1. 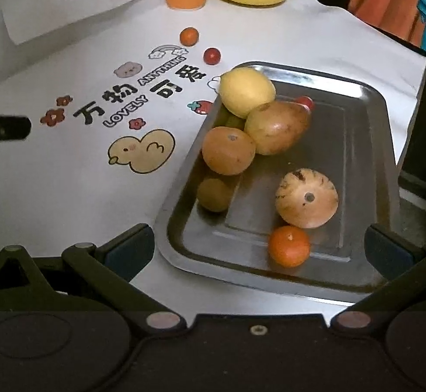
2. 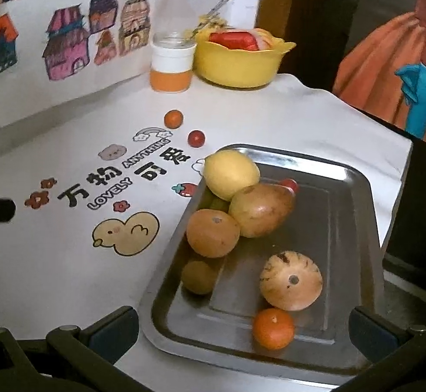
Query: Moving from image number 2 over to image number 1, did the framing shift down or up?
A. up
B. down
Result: B. down
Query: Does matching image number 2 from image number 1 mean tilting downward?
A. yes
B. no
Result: B. no
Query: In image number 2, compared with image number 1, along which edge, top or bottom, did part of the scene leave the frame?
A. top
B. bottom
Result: B. bottom
